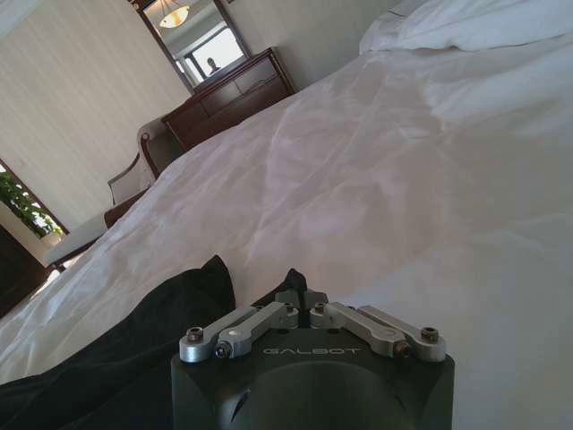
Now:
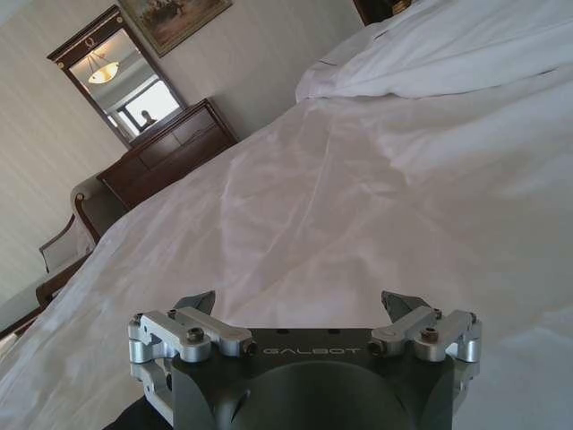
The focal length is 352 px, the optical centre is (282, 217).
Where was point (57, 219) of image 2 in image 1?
[125, 156]
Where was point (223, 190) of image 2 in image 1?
[274, 133]
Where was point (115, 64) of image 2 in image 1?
[186, 8]
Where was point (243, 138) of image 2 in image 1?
[302, 88]
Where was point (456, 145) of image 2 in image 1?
[494, 92]
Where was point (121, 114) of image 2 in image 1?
[187, 60]
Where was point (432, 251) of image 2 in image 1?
[438, 176]
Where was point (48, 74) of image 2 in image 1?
[124, 15]
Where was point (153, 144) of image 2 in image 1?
[215, 91]
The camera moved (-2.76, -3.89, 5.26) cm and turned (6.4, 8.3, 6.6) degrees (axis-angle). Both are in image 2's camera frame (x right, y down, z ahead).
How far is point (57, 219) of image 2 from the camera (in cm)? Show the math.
In image 1: (125, 156)
Lens distortion: small
With the camera's turn undone = (125, 156) rotated by (-6.4, -8.3, -6.6) degrees = (57, 215)
Disparity in y = 215 - 219 = -4 px, too small to triangulate
Estimated depth: about 357.3 cm
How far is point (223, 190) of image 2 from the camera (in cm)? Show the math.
In image 1: (274, 133)
Lens distortion: small
With the camera's turn undone = (274, 133) rotated by (-6.4, -8.3, -6.6) degrees = (216, 177)
Disparity in y = 177 - 190 = -13 px
Pixels from centre = 177 - 217 = -40 px
Depth = (focal length * move down - pixels from centre * move ahead) / disparity = (352 * (-3.89) - (-40) * 5.26) / (-13) = (-1369.28 - (-210.4)) / (-13) = -1158.88 / (-13) = 89.1 cm
